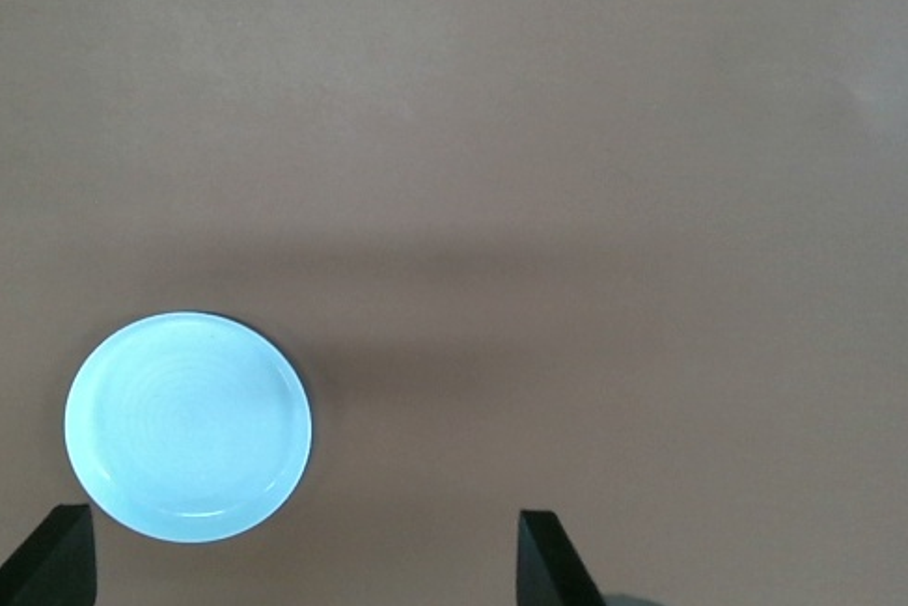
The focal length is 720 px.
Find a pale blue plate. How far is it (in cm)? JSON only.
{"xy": [189, 411], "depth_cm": 55.8}
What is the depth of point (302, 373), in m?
0.56
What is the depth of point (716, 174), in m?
0.55
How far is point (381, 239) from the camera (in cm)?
54.3
